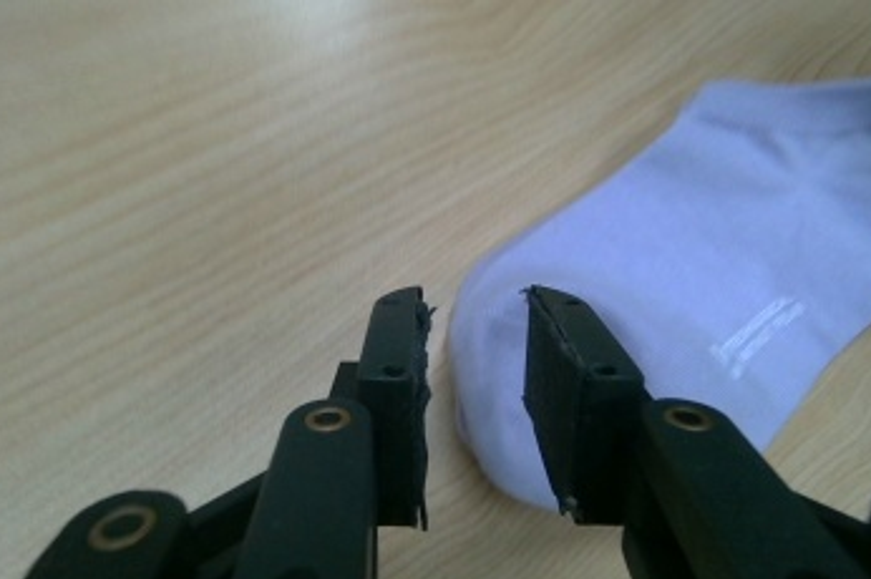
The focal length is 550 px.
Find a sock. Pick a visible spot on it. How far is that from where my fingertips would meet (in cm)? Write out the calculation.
Where the fingertips would meet: pixel (467, 338), depth ≈ 11.4 cm
Sock: pixel (766, 230), depth ≈ 17.5 cm
Ahead = object depth − fingertip depth = 17.5 − 11.4 = 6.1 cm
Right of the fingertips ≈ 10.2 cm
Down from the fingertips ≈ -3.1 cm
Distance = √(ahead² + right² + down²) = √(6.1² + 10.2² + (-3.1)²) = 12.3 cm
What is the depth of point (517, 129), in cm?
18.8
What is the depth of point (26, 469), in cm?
12.3
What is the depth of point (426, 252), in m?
0.161
